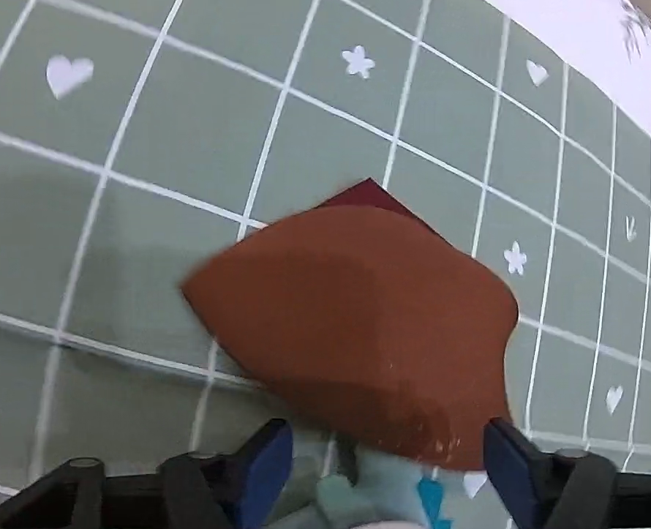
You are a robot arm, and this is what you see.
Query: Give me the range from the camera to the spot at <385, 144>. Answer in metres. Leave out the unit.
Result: 0.195
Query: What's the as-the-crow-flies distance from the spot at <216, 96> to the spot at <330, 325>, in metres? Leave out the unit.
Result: 0.080
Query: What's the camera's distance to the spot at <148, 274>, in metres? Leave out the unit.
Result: 0.151
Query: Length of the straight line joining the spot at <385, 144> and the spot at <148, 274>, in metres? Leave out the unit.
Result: 0.096
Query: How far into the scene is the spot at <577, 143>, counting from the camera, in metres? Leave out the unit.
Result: 0.252
